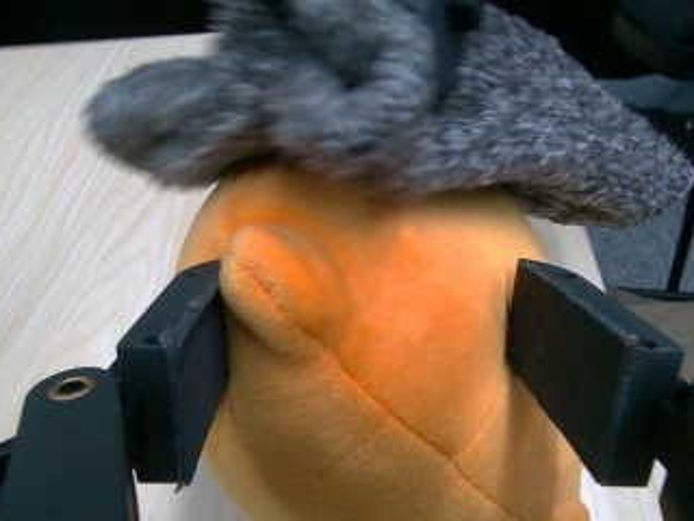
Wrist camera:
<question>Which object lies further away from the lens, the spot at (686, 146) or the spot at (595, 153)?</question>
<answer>spot at (686, 146)</answer>
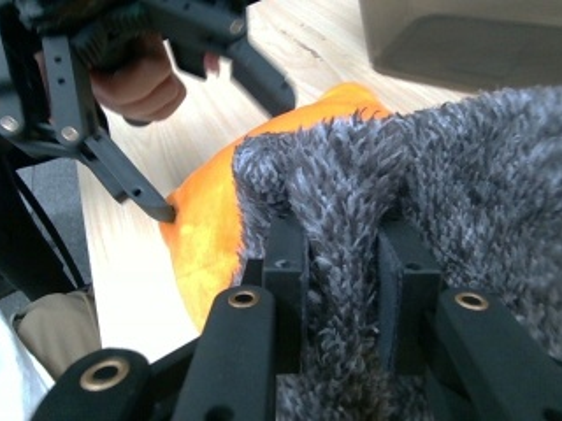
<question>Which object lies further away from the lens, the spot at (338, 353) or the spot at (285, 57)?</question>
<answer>spot at (285, 57)</answer>
